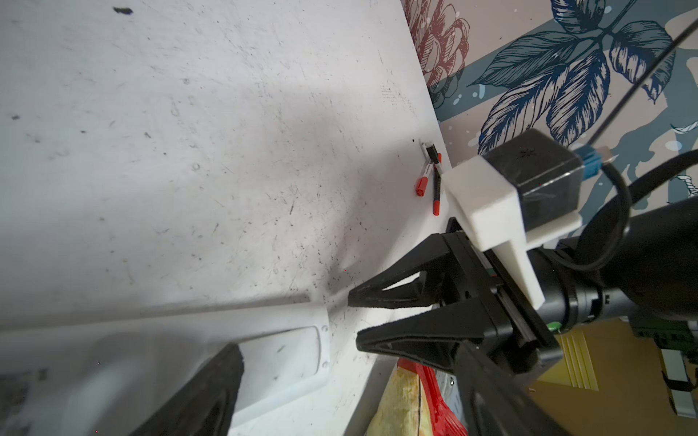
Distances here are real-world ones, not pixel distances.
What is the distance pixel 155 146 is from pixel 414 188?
0.324 meters

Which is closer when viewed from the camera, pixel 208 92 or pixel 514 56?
pixel 208 92

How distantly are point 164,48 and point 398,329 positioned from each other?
0.666 feet

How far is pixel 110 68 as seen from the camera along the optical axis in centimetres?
11.5

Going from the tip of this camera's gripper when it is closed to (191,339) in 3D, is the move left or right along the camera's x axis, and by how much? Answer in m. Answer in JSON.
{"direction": "left", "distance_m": 0.065}

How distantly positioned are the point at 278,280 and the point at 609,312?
0.713 feet

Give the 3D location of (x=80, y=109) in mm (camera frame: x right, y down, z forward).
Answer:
(-114, -41, 104)

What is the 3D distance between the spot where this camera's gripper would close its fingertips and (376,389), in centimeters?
15.9

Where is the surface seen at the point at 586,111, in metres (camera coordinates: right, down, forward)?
(0.465, -0.183, 0.476)

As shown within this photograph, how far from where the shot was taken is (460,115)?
1.956 feet

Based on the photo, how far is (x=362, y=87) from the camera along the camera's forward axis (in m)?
0.312

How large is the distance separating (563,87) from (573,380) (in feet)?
1.939

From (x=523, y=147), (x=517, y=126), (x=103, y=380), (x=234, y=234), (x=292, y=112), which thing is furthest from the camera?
(x=517, y=126)

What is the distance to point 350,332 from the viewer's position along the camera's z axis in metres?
0.207

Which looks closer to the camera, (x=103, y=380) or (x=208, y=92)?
(x=103, y=380)

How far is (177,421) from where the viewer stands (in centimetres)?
6.2

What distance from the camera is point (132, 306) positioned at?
0.105m

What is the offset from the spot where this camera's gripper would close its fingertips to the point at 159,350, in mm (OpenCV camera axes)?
(-72, -1, 1)

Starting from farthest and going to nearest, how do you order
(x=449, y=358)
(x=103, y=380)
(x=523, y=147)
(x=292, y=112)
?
(x=292, y=112)
(x=449, y=358)
(x=523, y=147)
(x=103, y=380)

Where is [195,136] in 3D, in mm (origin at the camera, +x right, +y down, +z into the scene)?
(-87, -41, 139)

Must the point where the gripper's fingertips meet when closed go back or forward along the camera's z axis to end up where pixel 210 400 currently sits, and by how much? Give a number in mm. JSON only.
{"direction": "back", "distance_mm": 19}

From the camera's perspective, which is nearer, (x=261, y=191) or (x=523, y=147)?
(x=523, y=147)

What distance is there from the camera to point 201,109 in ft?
0.475

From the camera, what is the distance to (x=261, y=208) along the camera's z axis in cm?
16.3

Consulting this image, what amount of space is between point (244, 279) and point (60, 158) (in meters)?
0.092

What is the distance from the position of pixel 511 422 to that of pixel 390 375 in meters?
0.201

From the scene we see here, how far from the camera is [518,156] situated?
0.336 feet
